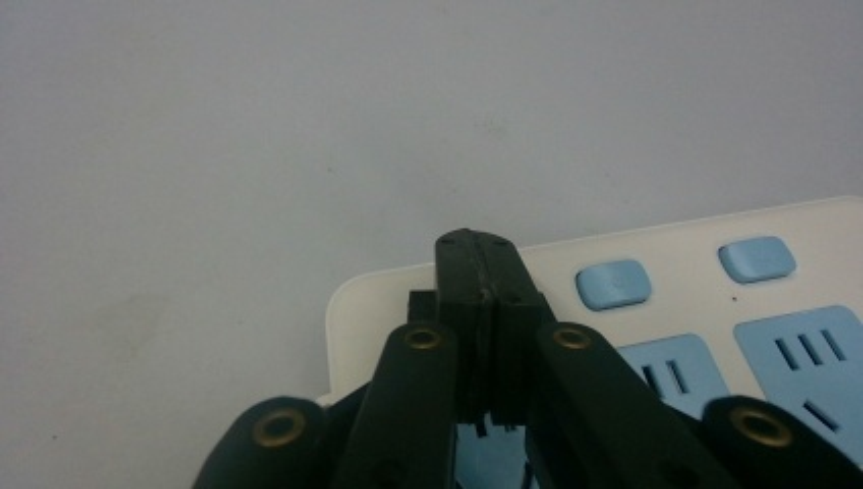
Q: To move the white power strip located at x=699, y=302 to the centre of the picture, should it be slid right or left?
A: left
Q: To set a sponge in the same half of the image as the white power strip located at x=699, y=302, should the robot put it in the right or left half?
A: right
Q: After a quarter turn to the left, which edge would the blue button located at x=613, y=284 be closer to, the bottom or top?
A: top
